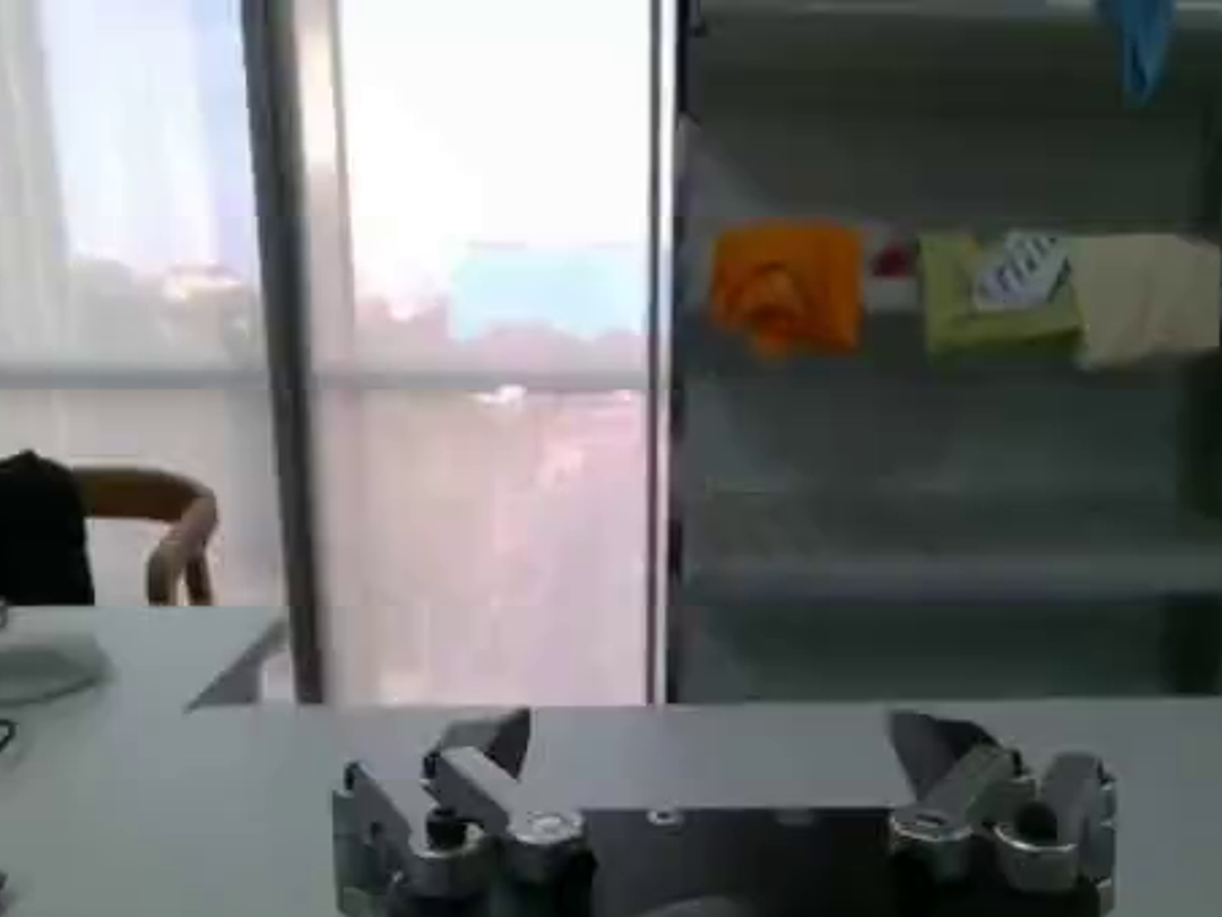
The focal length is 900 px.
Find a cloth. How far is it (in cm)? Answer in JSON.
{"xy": [785, 269], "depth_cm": 106.1}
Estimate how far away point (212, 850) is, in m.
0.444
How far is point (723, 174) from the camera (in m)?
1.424
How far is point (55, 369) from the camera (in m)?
1.692
